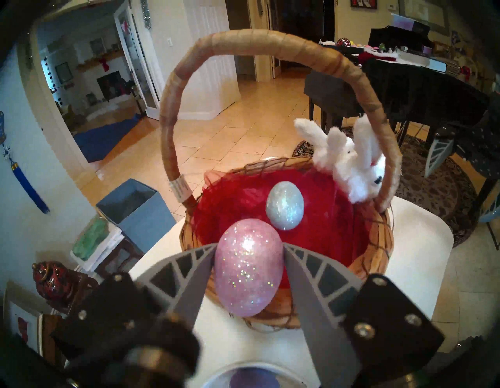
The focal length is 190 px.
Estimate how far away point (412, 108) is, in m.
0.77
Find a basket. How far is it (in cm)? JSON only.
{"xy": [379, 243], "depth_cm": 17.3}
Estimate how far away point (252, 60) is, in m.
3.98
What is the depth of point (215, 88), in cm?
287.5
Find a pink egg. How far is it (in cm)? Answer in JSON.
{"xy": [248, 267], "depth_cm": 10.6}
